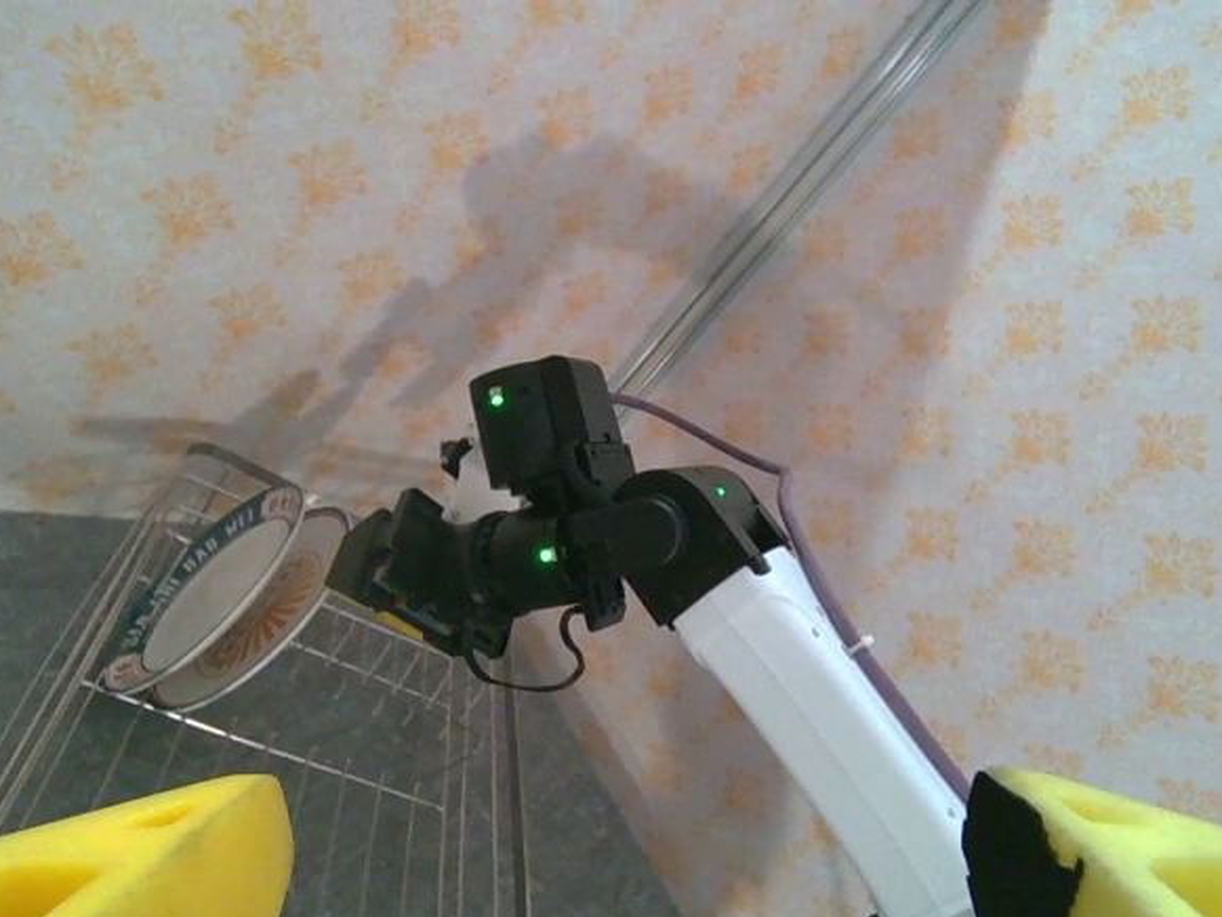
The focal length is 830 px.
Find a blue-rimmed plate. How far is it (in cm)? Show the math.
Position in the image: (177, 619)
Opposite edges: (113, 691), (298, 489)
Size in pixels = √((298 - 113)² + (691 - 489)²) = 274 px
Physical size ≈ 17.9 cm
Distance = focal length · physical size / size in pixels = 830 · 17.9 / 274 = 54.2 cm
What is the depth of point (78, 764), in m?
0.52
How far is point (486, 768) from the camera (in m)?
0.76
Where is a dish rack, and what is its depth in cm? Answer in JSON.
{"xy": [388, 747], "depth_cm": 69.7}
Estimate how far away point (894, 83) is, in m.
0.77
